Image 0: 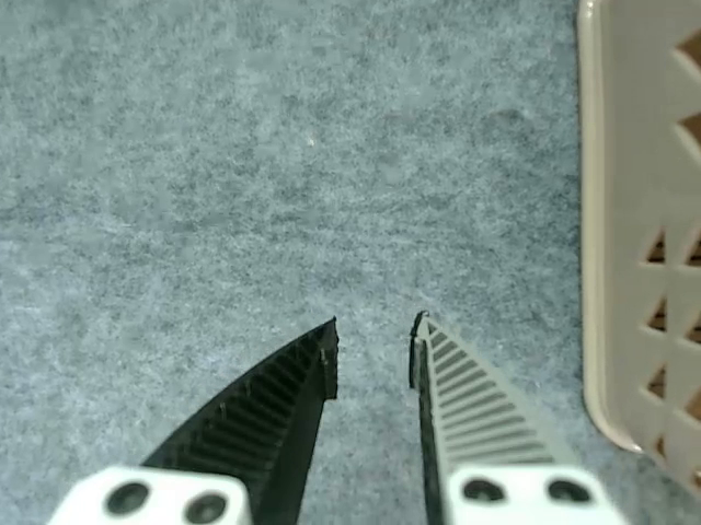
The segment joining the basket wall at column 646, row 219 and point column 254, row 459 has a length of four inches.
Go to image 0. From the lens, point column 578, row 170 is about six inches away.
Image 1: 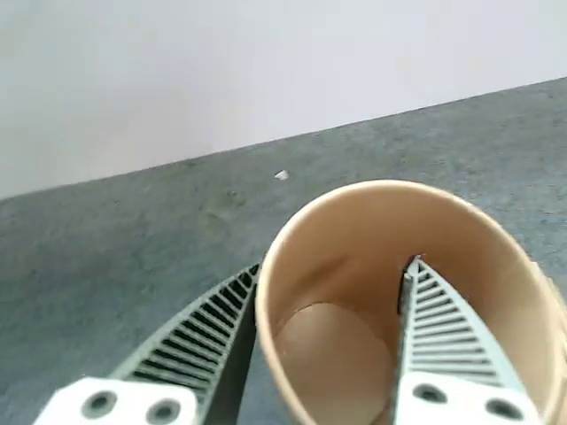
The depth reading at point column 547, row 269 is fourteen inches.
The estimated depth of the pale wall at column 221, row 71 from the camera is fifteen inches.
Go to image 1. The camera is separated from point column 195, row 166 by sixteen inches.
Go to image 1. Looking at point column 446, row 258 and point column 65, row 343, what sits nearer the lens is point column 446, row 258.
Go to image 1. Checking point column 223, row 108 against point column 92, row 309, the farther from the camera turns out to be point column 223, row 108.
